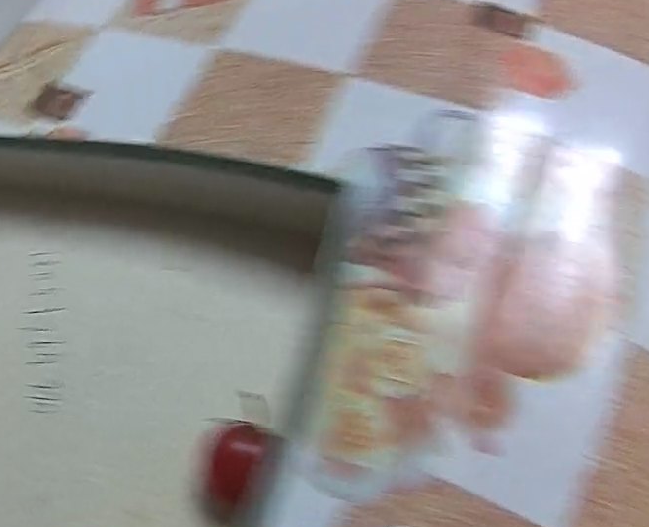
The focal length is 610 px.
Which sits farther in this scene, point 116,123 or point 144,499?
point 116,123

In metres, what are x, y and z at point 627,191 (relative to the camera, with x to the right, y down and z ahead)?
(0.115, -0.031, 0.208)

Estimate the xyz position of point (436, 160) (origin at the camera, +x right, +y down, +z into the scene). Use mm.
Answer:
(42, -39, 221)

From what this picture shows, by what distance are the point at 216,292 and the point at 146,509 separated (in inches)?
2.92

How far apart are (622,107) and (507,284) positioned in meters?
0.102

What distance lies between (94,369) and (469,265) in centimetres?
13.0

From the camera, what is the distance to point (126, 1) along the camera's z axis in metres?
0.283

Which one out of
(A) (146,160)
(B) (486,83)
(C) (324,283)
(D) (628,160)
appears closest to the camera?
(C) (324,283)

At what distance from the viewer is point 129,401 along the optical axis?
0.598 feet

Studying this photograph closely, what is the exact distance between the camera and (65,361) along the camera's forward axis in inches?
7.49

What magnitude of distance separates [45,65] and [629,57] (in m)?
0.272

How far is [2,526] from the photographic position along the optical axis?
16.5 centimetres

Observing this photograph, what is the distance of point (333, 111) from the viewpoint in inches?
9.29

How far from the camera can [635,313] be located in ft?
0.613

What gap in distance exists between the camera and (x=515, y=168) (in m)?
0.216

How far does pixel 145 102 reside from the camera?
0.820ft

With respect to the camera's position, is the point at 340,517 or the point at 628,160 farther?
the point at 628,160
